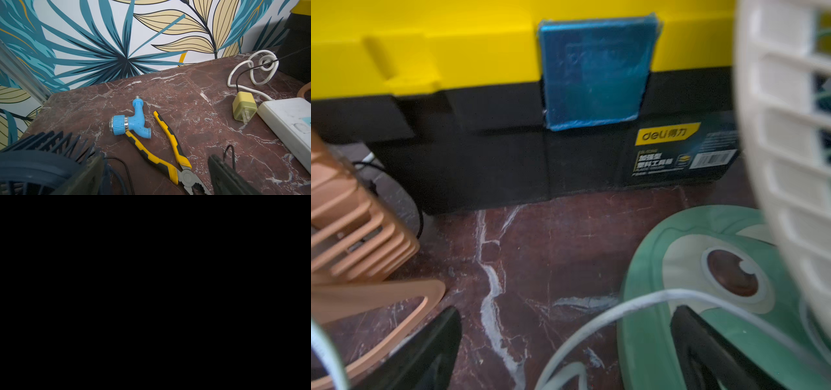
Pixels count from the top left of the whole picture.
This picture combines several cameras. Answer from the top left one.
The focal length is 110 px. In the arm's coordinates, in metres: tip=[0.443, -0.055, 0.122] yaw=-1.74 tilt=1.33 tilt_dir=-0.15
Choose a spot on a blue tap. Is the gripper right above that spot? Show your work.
Blue tap: pixel (133, 121)
Going straight down, the gripper lands at: (161, 190)
Offset right in the image: about -0.051 m
Offset up in the image: about 0.101 m
Image right, in the arm's axes = (cos(yaw), sin(yaw)) = (cos(-1.74), sin(-1.74)) = (-0.168, -0.986)
Image up, in the arm's axes = (-sin(yaw), cos(yaw)) = (0.986, -0.168)
Move = offset right * image right + offset up * image up = -0.051 * (-0.168, -0.986) + 0.101 * (0.986, -0.168) = (0.108, 0.033) m
Goal = tip + move = (0.443, -0.055) + (0.108, 0.033) = (0.551, -0.022) m
Distance to move = sqrt(0.108^2 + 0.033^2) = 0.113 m
Lined up (within 0.02 m)? 0.113 >= 0.02, so no
